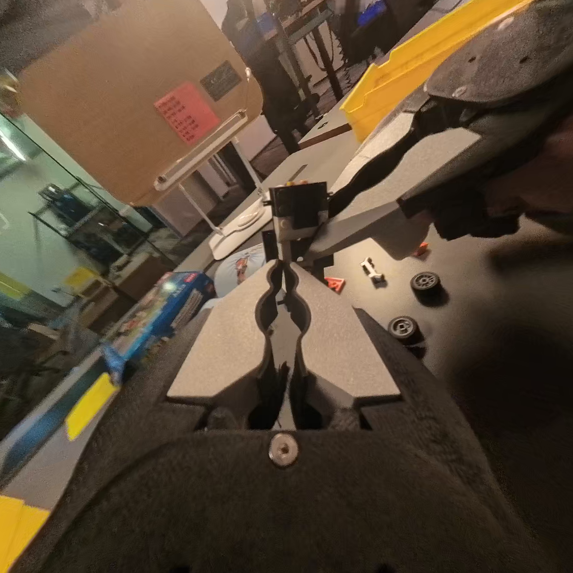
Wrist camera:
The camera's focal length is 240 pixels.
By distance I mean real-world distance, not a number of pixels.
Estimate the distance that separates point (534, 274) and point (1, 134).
about 6134 millimeters

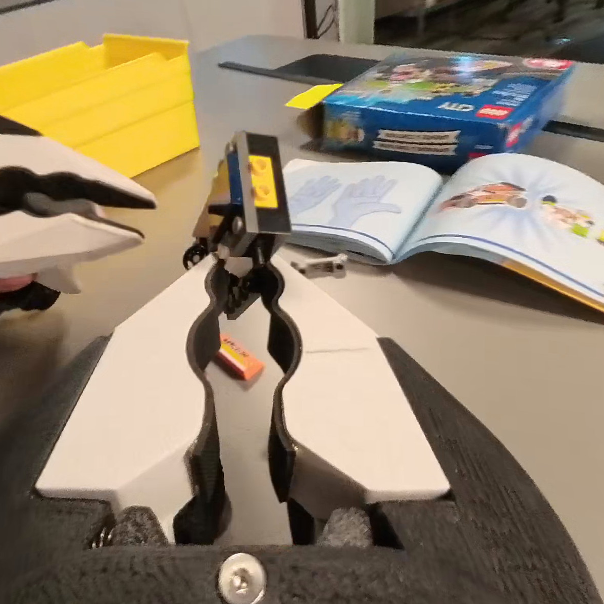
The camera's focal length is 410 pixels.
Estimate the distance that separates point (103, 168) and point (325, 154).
about 268 millimeters

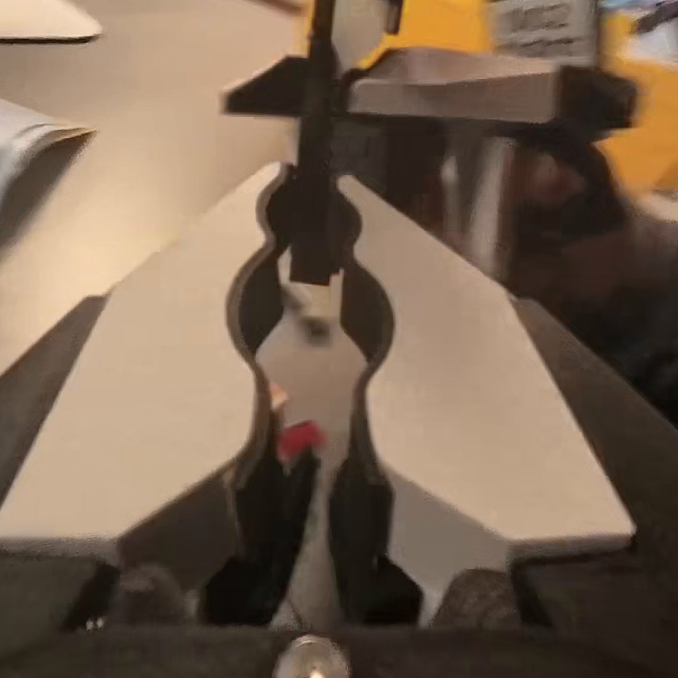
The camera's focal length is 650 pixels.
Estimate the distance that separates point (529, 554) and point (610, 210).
about 184 millimeters

